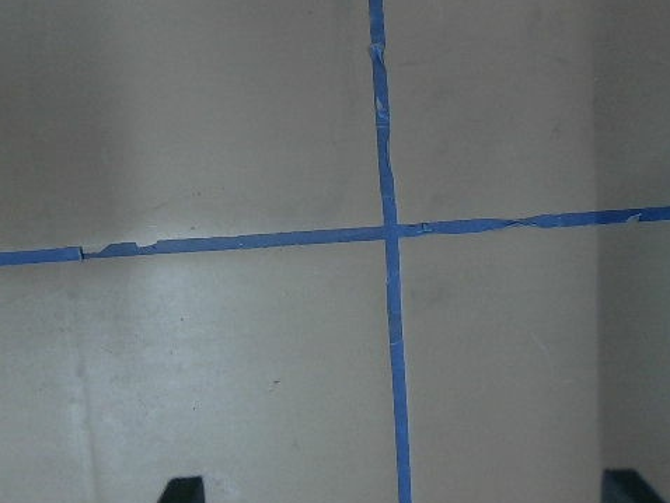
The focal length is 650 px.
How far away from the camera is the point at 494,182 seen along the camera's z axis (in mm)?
475

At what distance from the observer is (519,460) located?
503mm

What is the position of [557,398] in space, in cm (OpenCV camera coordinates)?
(17.0, 11.3, 49.5)

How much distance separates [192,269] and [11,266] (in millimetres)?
137

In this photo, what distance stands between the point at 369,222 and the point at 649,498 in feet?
1.196

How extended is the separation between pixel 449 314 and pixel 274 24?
0.811 ft

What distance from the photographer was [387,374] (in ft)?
1.633

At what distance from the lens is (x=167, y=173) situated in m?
0.484

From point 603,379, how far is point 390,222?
20.2 cm

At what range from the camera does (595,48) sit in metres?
0.459

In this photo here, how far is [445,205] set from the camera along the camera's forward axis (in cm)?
47.9

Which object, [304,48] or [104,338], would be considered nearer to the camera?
[304,48]

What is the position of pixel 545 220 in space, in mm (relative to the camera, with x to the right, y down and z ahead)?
(155, -23, 477)

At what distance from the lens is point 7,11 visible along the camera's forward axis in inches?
18.60

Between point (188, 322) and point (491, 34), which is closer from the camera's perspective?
point (491, 34)

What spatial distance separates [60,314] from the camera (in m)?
0.502

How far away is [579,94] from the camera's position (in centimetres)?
46.4

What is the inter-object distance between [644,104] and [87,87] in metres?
0.402

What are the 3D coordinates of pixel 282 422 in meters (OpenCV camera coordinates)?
(-0.041, 0.133, 0.506)

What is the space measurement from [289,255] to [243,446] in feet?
0.509
